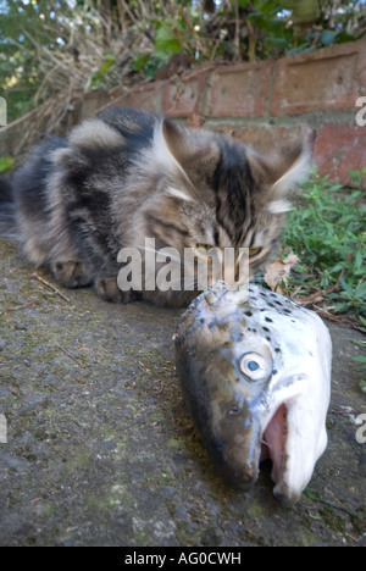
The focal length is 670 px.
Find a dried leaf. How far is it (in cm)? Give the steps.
Location: (279, 272)
Edges: (270, 287), (292, 254)
Size in pixels = sqrt((292 - 270)**2 + (287 - 254)**2) = 40 px
Physical size ~ 3.5 cm
Depth = focal length * physical size / size in pixels = 670 * 3.5 / 40 = 58.6 cm
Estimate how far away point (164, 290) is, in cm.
57.0
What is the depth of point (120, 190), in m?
0.57
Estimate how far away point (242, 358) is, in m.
0.37
